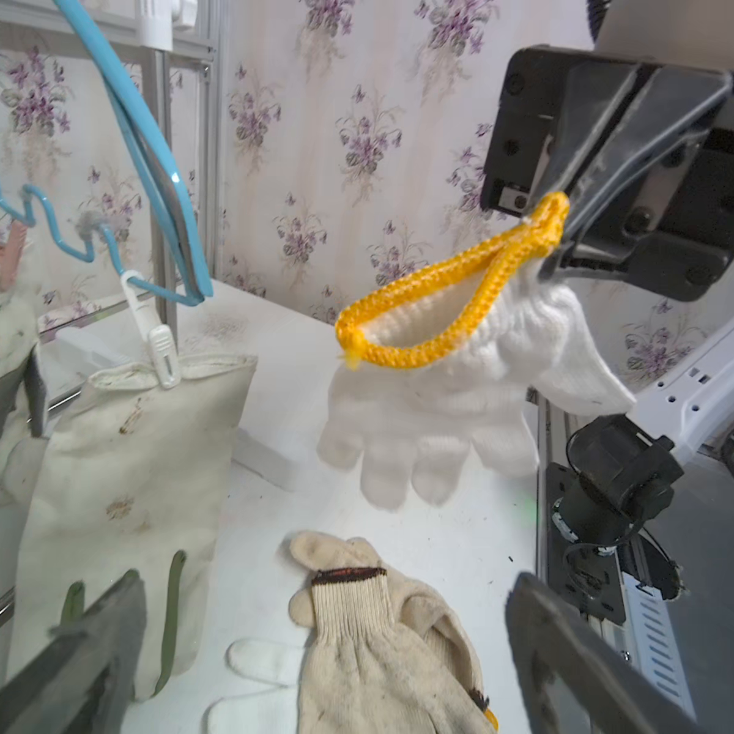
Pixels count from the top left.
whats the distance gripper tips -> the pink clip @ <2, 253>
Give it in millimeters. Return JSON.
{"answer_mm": 328}
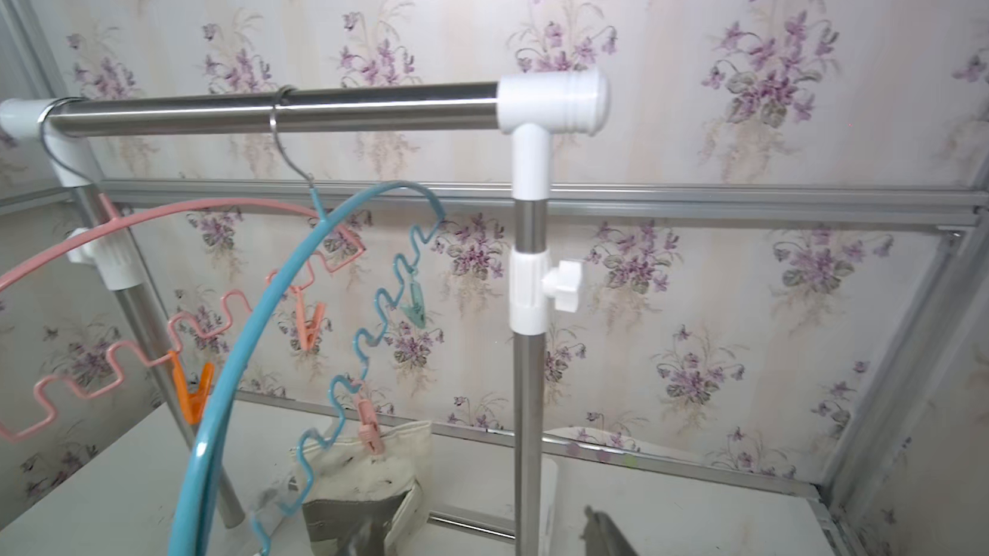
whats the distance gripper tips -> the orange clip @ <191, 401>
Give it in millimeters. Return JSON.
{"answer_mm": 426}
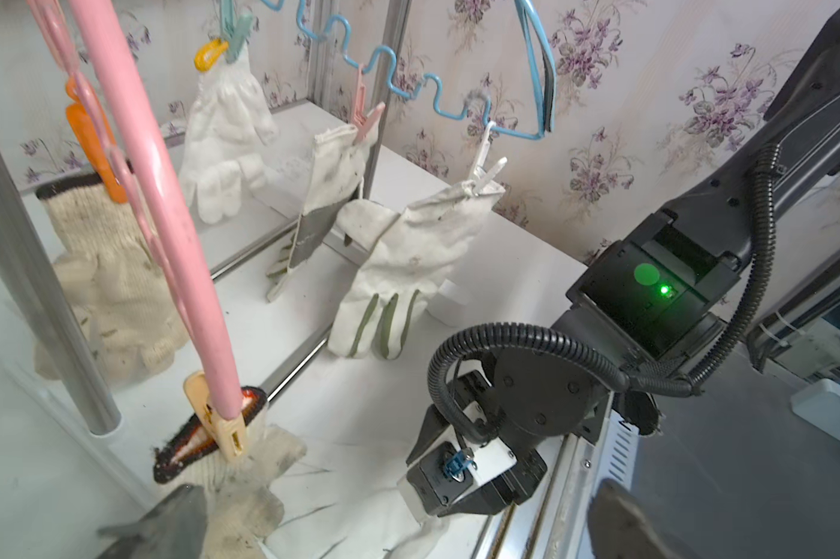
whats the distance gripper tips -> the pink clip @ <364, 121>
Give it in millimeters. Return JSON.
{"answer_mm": 380}
